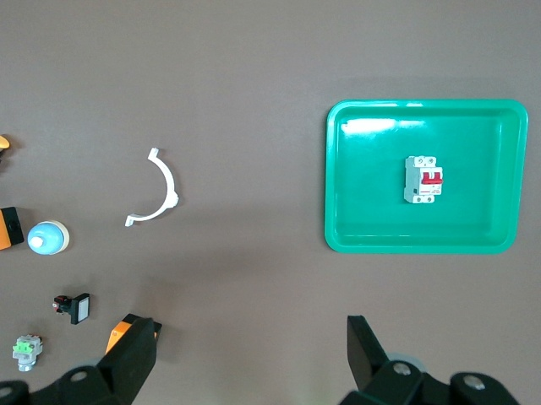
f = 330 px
Which is nearest the camera out of point x=82, y=353 and point x=432, y=20?
Answer: point x=432, y=20
If I'm looking through this camera, how far away is point x=223, y=271, in inches? Digits only.
Answer: 24.4
how about point x=314, y=87, is it farther than 36 inches from the camera
Answer: No.
From this vantage point, how far off is point x=357, y=99, in inches? Digits only.
Answer: 21.9
how far away is point x=274, y=131 from the camera in this shot
[inches] Digits only.
Answer: 22.8
I want to know how far point x=357, y=99 is from point x=489, y=305. [inches] Digits only.
Answer: 18.0
If I'm looking through this camera, how far away is point x=489, y=305, in inches? Digits only.
Answer: 24.0
